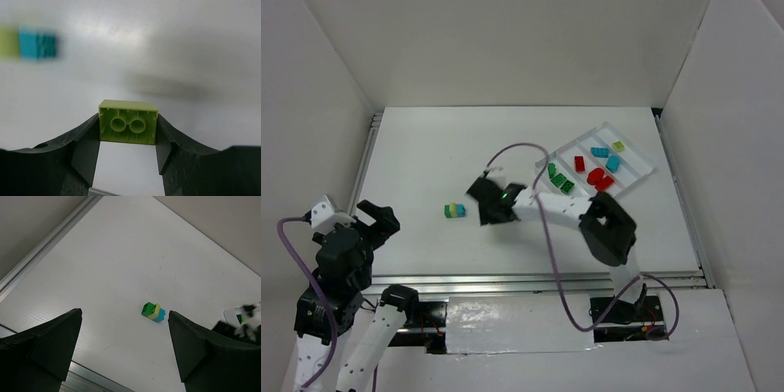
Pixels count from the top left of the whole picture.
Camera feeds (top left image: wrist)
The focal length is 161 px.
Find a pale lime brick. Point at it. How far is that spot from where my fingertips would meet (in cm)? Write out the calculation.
Where the fingertips would meet: pixel (127, 117), depth ≈ 14.9 cm
Pale lime brick: pixel (127, 116), depth ≈ 12.8 cm
Ahead = object depth − fingertip depth = 12.8 − 14.9 = -2.1 cm
Right of the fingertips ≈ 0.1 cm
Down from the fingertips ≈ -0.3 cm
Straight-line distance = √(ahead² + right² + down²) = √((-2.1)² + 0.1² + (-0.3)²) = 2.1 cm
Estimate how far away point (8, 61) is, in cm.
19.9
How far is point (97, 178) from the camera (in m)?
0.239
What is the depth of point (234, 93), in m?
0.176
